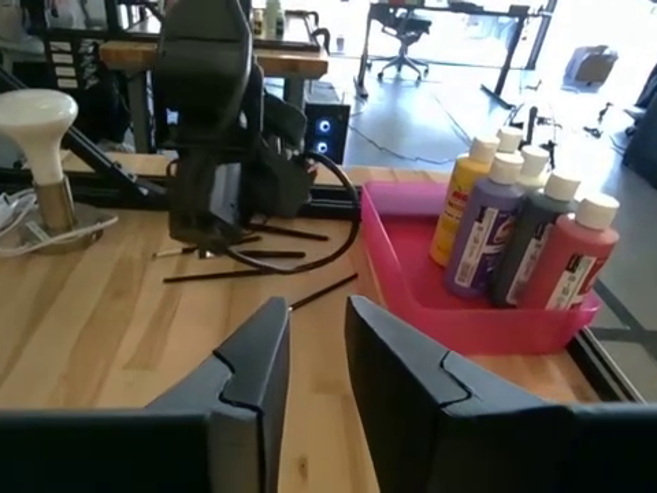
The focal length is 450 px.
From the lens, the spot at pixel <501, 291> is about fifty centimetres away.
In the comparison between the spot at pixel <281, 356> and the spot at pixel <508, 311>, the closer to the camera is the spot at pixel <281, 356>.
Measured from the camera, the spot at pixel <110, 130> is one hundred sixty-nine centimetres away.
